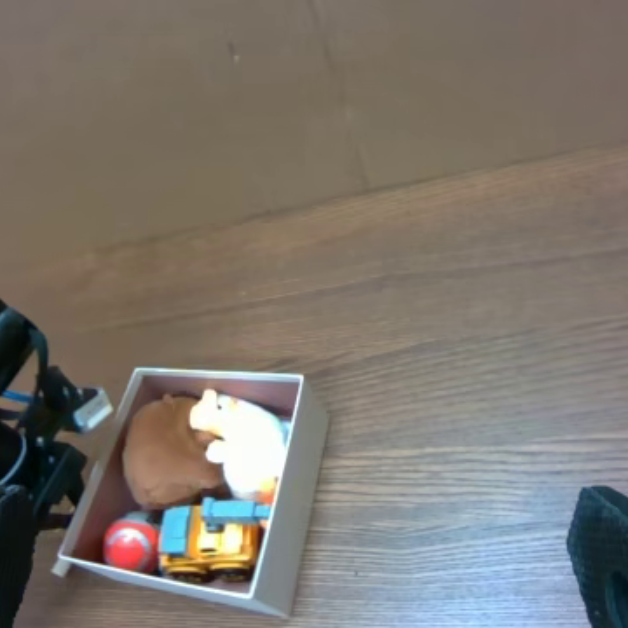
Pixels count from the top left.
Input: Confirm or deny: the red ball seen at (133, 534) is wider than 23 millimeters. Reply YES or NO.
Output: YES.
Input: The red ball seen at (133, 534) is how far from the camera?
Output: 51 centimeters.
